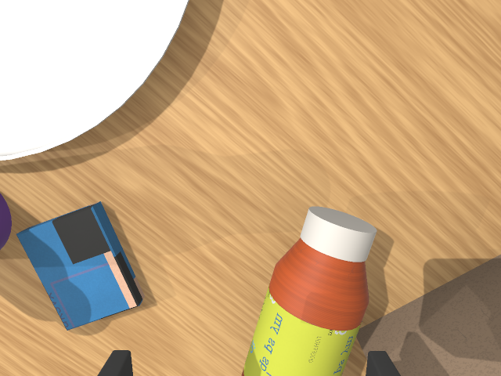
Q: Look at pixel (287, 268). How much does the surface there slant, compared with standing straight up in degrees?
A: 19
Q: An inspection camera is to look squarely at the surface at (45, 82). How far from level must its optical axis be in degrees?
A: 90
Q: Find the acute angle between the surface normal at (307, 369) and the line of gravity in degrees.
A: 2
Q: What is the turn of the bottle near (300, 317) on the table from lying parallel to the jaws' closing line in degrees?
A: 75
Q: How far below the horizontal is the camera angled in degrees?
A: 78
